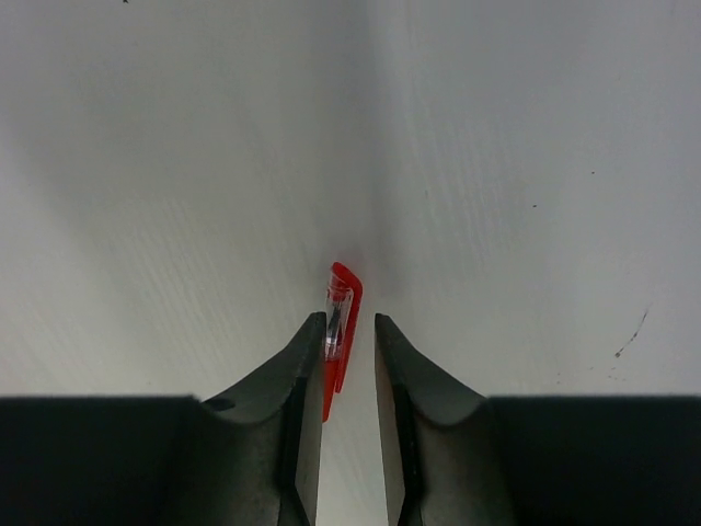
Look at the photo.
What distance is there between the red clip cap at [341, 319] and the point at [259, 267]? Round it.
About 3 centimeters apart.
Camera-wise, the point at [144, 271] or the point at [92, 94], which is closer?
Looks like the point at [92, 94].
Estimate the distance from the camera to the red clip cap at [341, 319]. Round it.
Looks like 16 centimeters.
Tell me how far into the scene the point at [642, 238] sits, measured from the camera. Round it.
17 centimeters or so.
